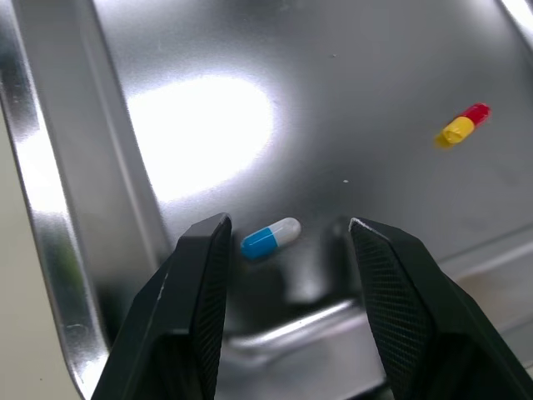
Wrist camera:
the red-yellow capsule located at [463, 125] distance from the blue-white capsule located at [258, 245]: 4 inches
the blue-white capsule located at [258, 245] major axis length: 1 inch
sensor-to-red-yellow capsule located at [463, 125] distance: 5 inches
